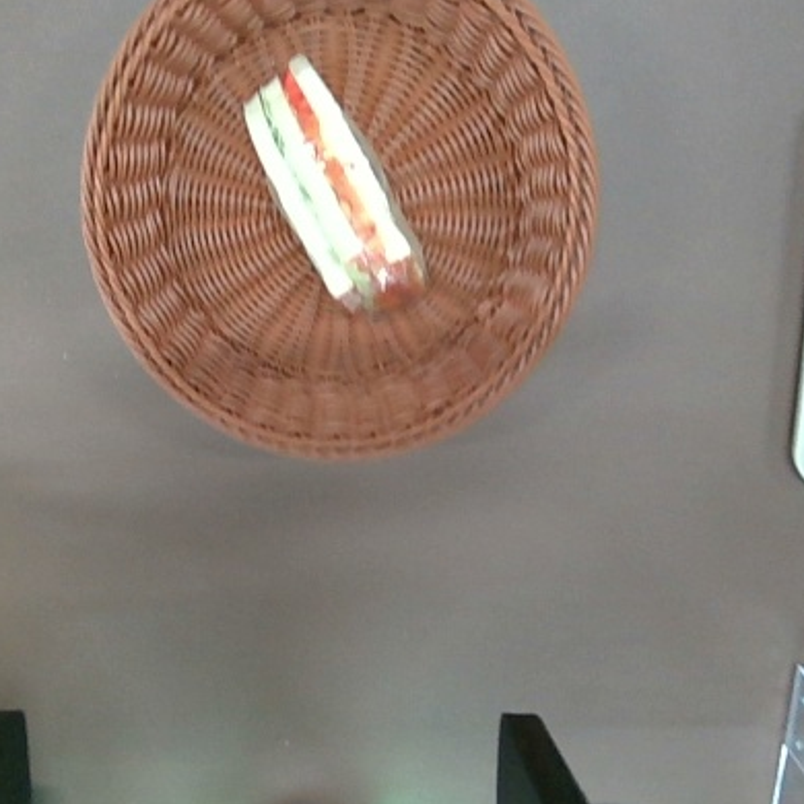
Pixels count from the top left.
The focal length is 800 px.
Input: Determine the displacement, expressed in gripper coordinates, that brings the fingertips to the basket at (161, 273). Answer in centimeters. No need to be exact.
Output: Using the gripper's own axes, the move from the fingertips to the basket at (161, 273) is 9 cm to the left, 12 cm up and 37 cm forward.
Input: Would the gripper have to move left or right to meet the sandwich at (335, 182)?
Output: The sandwich at (335, 182)? right.
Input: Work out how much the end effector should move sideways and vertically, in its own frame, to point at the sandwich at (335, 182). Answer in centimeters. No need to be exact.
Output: Move 2 cm to the right and 15 cm up.
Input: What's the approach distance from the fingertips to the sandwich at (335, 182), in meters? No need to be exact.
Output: Around 0.27 m forward.
